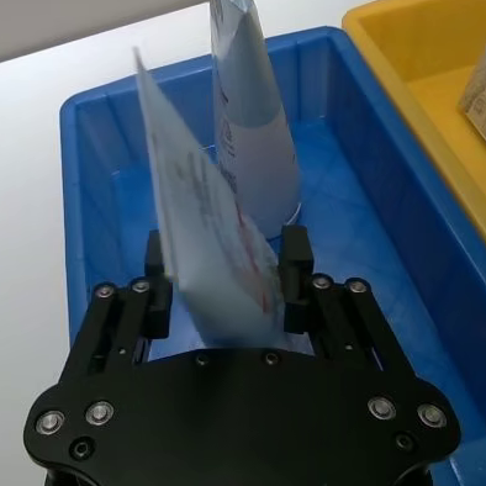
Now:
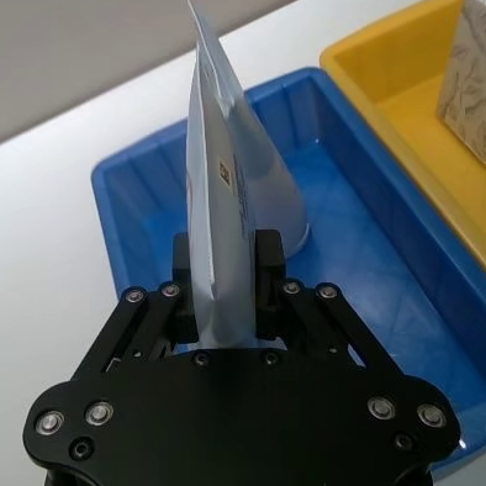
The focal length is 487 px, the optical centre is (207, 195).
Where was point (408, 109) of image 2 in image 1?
[428, 98]
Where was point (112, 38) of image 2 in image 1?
out of view
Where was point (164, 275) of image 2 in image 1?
[127, 238]
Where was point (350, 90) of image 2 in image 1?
[373, 58]
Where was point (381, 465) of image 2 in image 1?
on the gripper
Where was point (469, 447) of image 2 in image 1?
out of view
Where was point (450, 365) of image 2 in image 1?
[441, 386]
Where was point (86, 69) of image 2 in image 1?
[78, 1]
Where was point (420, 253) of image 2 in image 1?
[426, 251]
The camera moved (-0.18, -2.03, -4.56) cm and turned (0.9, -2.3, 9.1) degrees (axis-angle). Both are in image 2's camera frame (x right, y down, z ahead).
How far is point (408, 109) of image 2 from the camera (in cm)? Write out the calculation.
Same point in image 1: (428, 98)
Lens distortion: small
Without the rotation = (428, 98) rotated by (-0.9, 2.3, -9.1) degrees = (433, 68)
Parallax in y = 68 − 109 = -41 px
Pixels from centre = 68 − 195 = -127 px
Depth = (focal length × move down − pixels from centre × move ahead) ÷ parallax = (487 × (-2.03) − (-127) × (-4.56)) ÷ (-41) = (-988.61 − 579.12) ÷ (-41) = -1567.73 ÷ (-41) = 38.2 cm
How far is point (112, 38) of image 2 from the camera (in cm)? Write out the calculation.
Same point in image 1: out of view, so can't triangulate
Depth by eye ≈ 44.6 cm
